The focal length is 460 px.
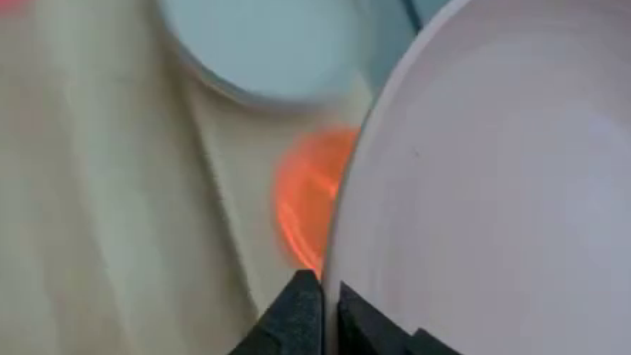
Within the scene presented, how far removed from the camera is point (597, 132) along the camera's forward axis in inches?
6.17

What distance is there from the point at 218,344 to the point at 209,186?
13.9 cm

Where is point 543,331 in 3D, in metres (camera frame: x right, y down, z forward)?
(0.070, 0.048, 0.146)

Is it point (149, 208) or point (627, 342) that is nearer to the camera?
point (627, 342)

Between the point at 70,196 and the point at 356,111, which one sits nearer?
the point at 70,196

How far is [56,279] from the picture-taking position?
344 millimetres

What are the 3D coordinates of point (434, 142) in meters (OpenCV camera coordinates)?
(0.032, -0.009, 0.132)

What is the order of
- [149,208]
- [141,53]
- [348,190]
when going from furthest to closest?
1. [141,53]
2. [149,208]
3. [348,190]

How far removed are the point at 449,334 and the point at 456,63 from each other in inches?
2.99

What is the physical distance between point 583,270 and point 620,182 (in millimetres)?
32

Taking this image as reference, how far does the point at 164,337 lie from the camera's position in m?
0.369

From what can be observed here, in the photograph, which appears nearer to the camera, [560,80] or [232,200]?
[560,80]

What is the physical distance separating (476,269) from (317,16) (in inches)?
14.76

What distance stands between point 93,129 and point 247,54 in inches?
6.14

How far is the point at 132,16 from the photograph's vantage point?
457 millimetres

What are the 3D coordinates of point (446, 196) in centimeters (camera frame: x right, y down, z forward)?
(3.7, 0.6, 13.5)

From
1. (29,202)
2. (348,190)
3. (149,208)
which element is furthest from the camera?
(149,208)

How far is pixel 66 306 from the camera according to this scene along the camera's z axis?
340 mm

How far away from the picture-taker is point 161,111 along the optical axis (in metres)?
0.438

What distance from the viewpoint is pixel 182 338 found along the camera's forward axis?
0.375m

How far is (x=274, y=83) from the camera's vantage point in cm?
42.1

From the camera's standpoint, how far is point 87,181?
1.253 ft

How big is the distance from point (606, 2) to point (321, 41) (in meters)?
0.331
